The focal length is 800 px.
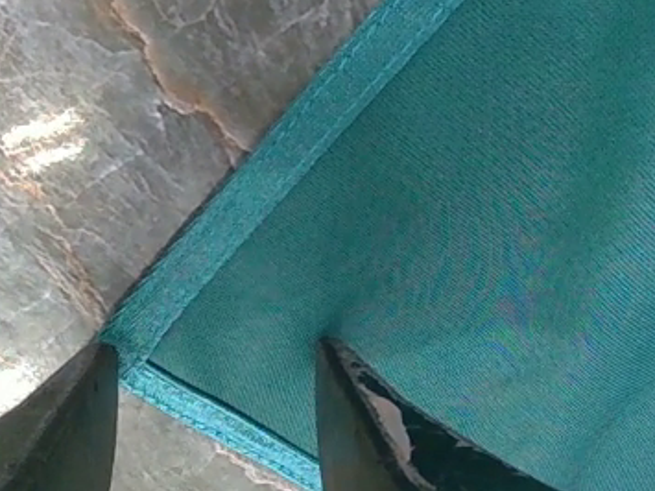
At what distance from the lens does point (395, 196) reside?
133mm

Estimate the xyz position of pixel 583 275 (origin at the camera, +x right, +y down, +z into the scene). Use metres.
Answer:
(0.044, 0.005, 0.146)

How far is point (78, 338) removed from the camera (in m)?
0.147

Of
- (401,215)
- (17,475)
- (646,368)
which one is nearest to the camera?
(17,475)

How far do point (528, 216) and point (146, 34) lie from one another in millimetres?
69

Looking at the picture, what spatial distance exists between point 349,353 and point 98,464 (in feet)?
0.151

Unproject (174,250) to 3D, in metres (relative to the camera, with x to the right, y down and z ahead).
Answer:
(-0.027, 0.001, 0.136)

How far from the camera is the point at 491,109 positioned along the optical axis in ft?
0.411

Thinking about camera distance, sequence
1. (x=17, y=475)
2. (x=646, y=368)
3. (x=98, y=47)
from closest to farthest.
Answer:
(x=17, y=475) < (x=98, y=47) < (x=646, y=368)

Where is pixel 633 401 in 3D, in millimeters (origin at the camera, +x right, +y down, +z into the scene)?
(59, 31, 165)

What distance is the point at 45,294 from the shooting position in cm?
14.0

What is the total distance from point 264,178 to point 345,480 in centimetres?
4.9

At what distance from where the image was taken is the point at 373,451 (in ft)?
0.310

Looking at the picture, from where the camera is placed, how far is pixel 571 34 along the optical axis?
0.119 meters

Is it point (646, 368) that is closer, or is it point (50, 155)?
point (50, 155)

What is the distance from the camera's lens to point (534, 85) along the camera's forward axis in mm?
124

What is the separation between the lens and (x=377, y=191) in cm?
13.2

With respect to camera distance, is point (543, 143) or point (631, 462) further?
point (631, 462)

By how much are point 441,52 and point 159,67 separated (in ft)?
0.135

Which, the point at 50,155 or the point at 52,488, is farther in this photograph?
the point at 50,155

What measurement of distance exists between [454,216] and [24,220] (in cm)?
7.2

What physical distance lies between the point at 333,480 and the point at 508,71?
67 mm

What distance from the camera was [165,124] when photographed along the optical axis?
12.2 cm
